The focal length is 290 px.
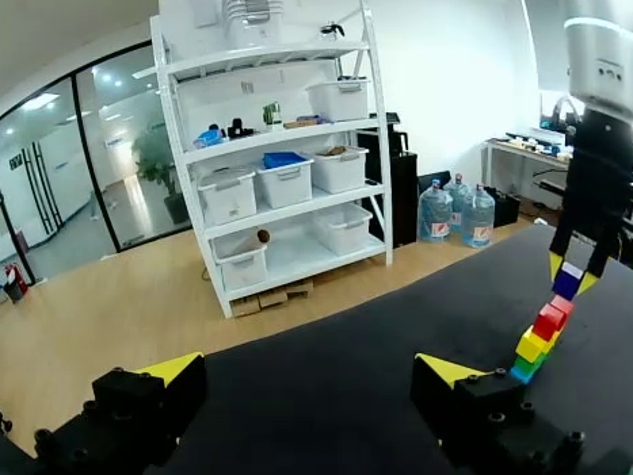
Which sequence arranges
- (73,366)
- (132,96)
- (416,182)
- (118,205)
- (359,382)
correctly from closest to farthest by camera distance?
(359,382)
(73,366)
(416,182)
(132,96)
(118,205)

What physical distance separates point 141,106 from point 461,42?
3146 millimetres

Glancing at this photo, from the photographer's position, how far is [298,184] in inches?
58.19

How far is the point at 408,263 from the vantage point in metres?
1.837

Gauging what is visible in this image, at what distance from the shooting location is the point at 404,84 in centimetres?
204.8

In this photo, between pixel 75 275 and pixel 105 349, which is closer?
pixel 105 349

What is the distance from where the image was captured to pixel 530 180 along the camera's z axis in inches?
94.43

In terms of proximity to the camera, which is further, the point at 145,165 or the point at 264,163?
the point at 145,165

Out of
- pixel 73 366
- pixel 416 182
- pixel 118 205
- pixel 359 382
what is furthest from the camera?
pixel 118 205

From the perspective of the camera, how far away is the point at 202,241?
1.382m

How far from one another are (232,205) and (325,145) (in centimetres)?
83.2

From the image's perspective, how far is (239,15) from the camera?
1071 millimetres

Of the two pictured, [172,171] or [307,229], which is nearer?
[307,229]

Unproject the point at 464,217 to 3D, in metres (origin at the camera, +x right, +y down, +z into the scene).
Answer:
(1.104, -0.164, 1.932)

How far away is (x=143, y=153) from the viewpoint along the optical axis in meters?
2.392

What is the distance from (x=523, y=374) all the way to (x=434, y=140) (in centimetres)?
243.6

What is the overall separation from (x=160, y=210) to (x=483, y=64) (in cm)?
370.8

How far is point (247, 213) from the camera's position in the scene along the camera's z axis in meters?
1.434

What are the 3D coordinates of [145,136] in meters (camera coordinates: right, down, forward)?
(-1.670, -1.033, 2.331)

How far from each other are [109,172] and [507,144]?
12.961ft

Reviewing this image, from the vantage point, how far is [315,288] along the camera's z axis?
68.01 inches

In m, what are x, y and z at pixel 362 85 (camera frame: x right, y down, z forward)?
(0.251, -0.818, 1.369)

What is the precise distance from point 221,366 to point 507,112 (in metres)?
3.468
